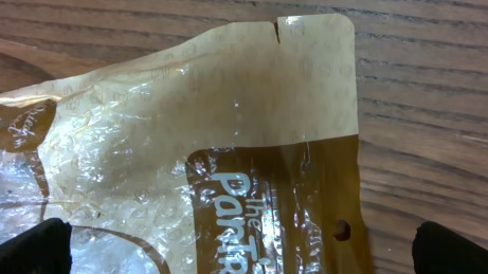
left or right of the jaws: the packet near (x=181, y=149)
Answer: That's left.
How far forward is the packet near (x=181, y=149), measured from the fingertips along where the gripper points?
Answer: 0.029 metres ahead.
